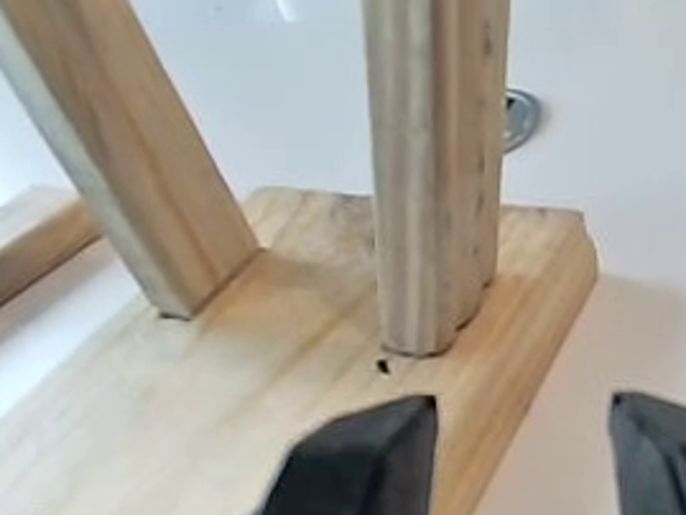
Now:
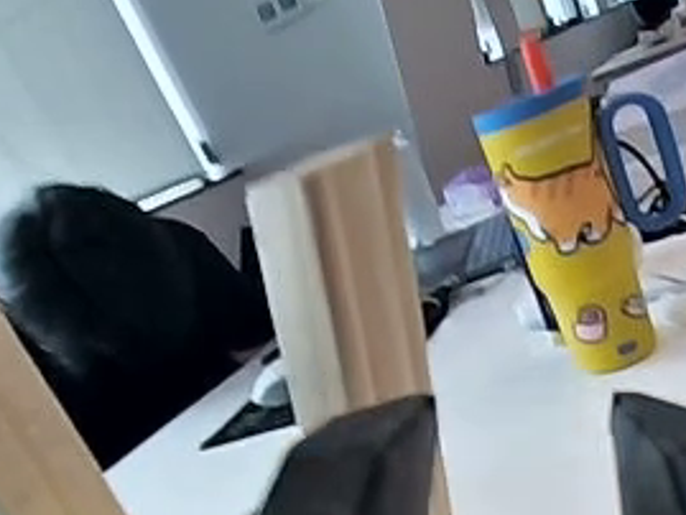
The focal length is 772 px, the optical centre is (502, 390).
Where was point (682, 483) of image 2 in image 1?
on the gripper
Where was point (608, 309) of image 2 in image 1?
out of view
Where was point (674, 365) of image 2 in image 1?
out of view
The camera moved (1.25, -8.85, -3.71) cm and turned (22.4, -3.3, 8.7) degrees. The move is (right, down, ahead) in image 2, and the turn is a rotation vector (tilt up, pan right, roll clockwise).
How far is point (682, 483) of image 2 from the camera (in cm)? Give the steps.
In image 1: it moves with the camera, so can't triangulate
Estimated depth ≈ 7.1 cm
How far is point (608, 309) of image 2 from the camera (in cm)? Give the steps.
In image 1: out of view, so can't triangulate
Estimated depth ≈ 57.6 cm
